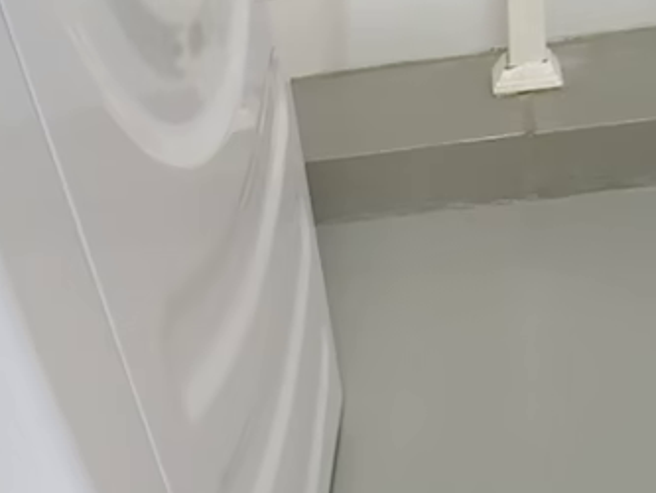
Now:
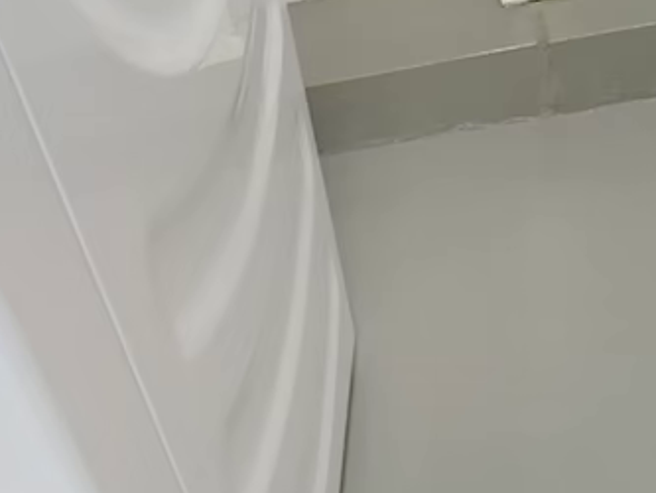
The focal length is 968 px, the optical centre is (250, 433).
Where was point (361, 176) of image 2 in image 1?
[355, 247]
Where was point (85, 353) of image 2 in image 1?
[105, 412]
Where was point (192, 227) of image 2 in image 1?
[199, 301]
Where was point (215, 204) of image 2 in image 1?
[221, 279]
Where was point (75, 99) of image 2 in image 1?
[108, 195]
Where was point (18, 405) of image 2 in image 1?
[48, 454]
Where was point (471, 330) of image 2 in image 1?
[453, 397]
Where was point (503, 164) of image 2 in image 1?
[490, 242]
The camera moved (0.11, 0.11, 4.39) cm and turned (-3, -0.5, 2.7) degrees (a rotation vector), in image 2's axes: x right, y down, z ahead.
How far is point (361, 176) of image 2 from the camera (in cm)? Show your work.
In image 1: (355, 247)
Lens distortion: small
Without the rotation = (355, 247) rotated by (3, 0.5, -2.7) degrees = (355, 189)
Disparity in y = 189 - 176 = 13 px
Pixels from centre = 189 - 433 = -244 px
Depth = (focal length · move down - pixels from centre · move ahead) / disparity = (968 · 0.11 - (-244) · 4.39) / 13 = (106.48 - (-1071.16)) / 13 = 1177.64 / 13 = 90.6 cm
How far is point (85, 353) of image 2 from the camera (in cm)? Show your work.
In image 1: (105, 412)
Lens distortion: small
Without the rotation = (105, 412) rotated by (3, 0.5, -2.7) degrees = (111, 368)
Disparity in x = 111 - 85 = 26 px
Pixels from centre = 111 - 250 = -139 px
Depth = (focal length · move right - pixels from centre · move ahead) / disparity = (968 · 0.11 - (-139) · 4.39) / 26 = (106.48 - (-610.21)) / 26 = 716.69 / 26 = 27.6 cm
